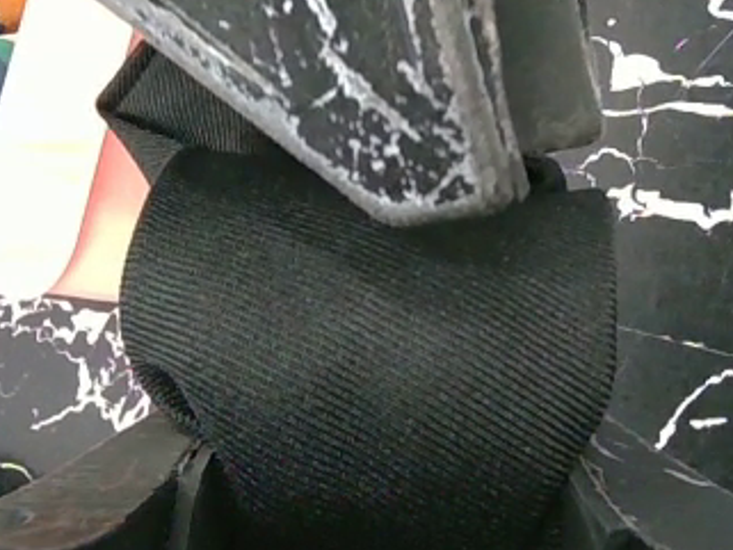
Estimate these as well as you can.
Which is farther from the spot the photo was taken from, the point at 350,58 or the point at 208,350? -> point at 208,350
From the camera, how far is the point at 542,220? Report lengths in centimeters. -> 10.0
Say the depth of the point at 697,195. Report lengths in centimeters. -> 28.7
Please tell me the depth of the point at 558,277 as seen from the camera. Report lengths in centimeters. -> 9.5
